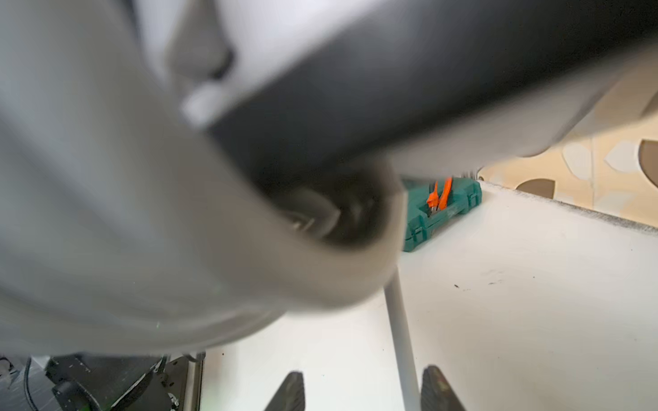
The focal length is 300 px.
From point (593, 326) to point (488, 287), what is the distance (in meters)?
0.128

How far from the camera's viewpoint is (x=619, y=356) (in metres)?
0.285

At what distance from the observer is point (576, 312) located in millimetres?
347

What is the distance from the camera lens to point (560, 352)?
0.310 meters

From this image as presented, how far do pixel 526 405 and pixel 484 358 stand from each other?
0.061 metres

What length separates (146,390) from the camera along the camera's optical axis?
0.372 metres

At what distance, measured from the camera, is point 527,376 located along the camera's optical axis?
0.984 feet

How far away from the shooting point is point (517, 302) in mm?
389

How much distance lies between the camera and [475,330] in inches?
14.56

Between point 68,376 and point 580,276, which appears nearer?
point 68,376

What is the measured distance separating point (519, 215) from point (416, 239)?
21.1 centimetres

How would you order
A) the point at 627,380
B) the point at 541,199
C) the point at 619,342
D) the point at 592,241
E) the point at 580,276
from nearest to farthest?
the point at 627,380 → the point at 619,342 → the point at 580,276 → the point at 592,241 → the point at 541,199

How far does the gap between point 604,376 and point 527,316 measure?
0.095m

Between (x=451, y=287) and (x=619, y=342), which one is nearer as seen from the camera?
(x=619, y=342)

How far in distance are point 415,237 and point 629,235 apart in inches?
13.22

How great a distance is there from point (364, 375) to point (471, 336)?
0.143 metres

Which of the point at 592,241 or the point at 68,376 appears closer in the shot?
the point at 68,376

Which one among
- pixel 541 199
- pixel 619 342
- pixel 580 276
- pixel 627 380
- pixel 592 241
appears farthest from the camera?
pixel 541 199

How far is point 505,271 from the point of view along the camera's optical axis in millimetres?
446

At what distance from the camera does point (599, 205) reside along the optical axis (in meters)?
0.494

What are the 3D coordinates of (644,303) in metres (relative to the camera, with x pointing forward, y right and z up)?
(0.326, 0.381, -0.111)

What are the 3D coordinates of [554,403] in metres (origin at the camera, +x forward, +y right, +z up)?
(0.269, 0.220, -0.181)

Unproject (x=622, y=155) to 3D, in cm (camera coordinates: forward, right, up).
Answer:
(44.6, 47.2, 7.5)
